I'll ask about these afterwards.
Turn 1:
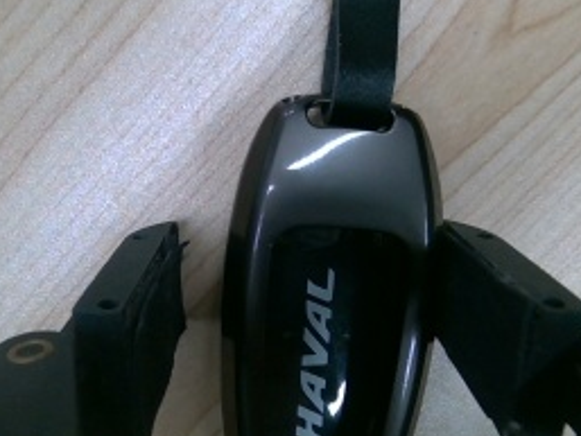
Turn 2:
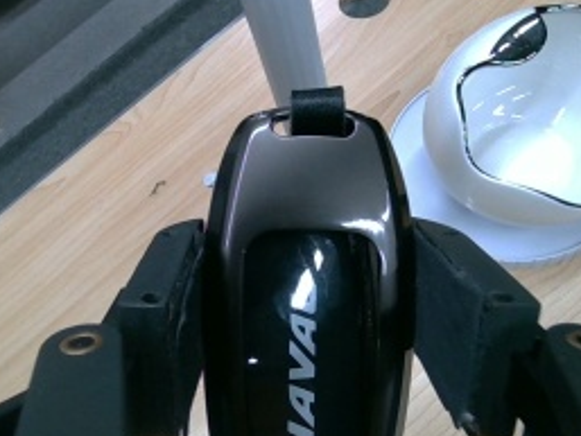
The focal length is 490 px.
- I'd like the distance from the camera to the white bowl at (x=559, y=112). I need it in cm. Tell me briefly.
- Depth: 36 cm.
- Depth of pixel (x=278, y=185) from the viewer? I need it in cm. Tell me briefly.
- Close to 10 cm.
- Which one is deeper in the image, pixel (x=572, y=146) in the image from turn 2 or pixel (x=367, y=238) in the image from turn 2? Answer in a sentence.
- The more distant is pixel (x=572, y=146) in the image from turn 2.
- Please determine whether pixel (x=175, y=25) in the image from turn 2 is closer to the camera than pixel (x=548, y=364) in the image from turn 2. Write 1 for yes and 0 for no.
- 0
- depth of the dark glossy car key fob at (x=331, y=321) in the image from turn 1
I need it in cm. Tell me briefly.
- 8 cm.
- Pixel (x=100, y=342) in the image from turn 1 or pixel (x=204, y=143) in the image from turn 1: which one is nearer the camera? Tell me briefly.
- Pixel (x=100, y=342) in the image from turn 1.
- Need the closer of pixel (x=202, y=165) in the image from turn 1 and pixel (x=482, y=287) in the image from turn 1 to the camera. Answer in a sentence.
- Pixel (x=482, y=287) in the image from turn 1 is closest.
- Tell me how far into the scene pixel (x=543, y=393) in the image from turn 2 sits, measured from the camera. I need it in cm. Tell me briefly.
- 7 cm, roughly.
